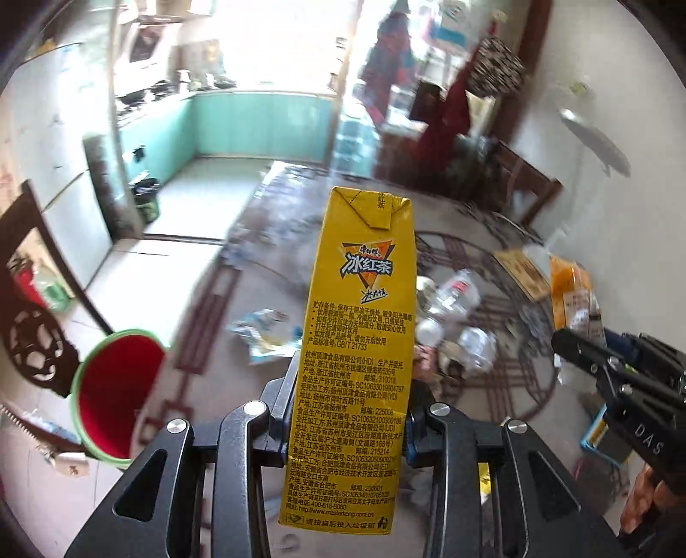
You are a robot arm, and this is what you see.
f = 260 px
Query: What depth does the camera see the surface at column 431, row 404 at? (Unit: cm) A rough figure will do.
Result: 8 cm
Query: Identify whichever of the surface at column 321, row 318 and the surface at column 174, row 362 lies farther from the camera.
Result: the surface at column 174, row 362
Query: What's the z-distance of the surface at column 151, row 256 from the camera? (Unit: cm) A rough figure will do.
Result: 131 cm
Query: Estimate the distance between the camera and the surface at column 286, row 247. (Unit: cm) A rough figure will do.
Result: 44 cm
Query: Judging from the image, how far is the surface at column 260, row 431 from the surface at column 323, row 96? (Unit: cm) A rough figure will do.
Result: 253 cm
